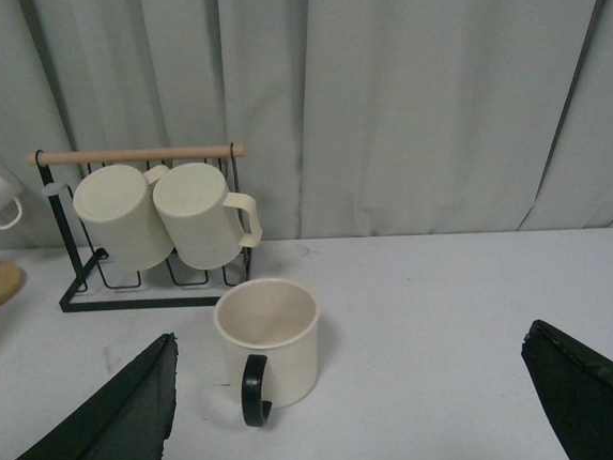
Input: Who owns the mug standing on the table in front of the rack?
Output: I can't tell from the photo who owns that mug.
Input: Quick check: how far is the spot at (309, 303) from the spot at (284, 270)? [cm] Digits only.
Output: 18.9
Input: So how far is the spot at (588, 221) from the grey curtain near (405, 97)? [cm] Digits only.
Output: 35.8
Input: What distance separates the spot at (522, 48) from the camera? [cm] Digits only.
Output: 48.1
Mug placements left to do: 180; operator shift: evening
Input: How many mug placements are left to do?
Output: There are 180 mug placements left to do.
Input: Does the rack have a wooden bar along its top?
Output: Yes, it does.
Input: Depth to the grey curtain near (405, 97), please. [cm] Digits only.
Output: 51.1
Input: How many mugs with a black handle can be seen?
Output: One mug with a black handle can be seen.
